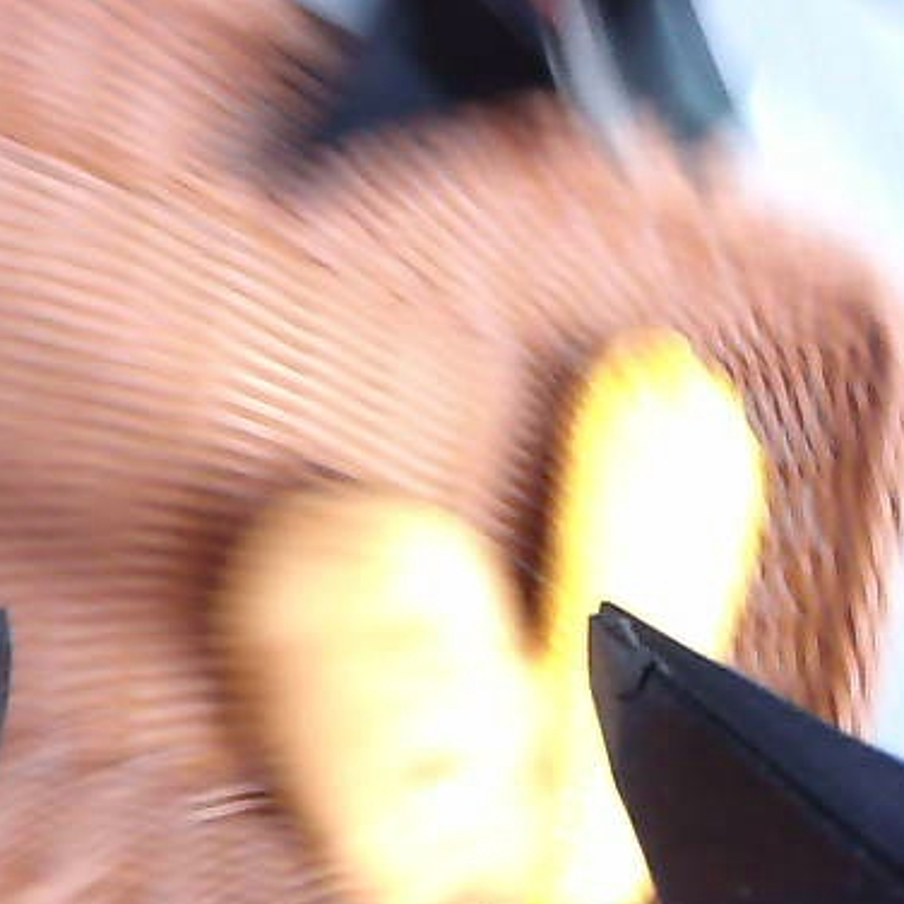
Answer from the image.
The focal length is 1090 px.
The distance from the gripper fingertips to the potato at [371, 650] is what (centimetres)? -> about 9.2 centimeters
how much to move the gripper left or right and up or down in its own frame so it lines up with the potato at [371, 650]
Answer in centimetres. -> right: 1.4 centimeters / down: 4.9 centimeters
